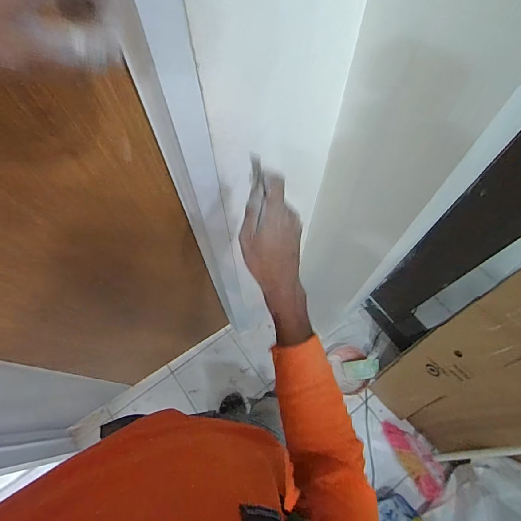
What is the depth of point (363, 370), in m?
1.42
